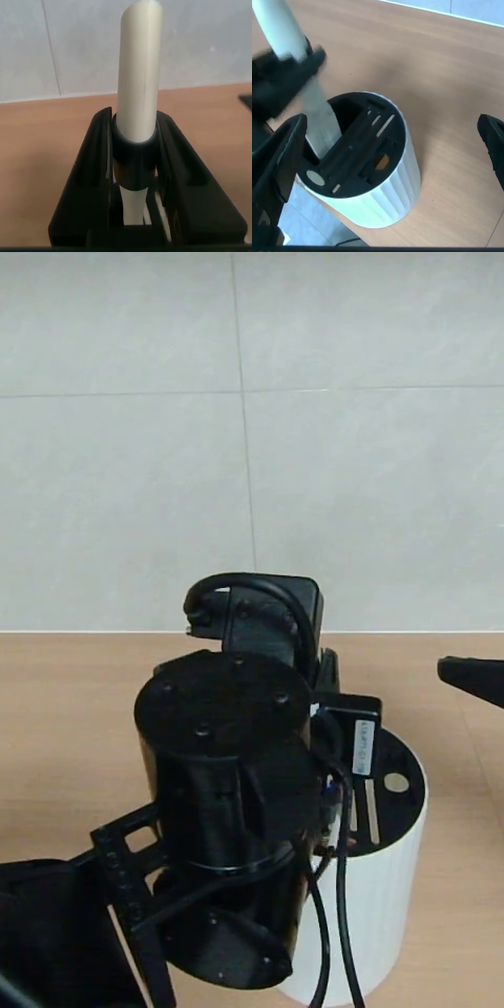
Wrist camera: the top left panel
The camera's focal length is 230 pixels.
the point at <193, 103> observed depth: 64.8 centimeters
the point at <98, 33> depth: 54.7 centimeters
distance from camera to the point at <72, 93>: 64.1 centimeters
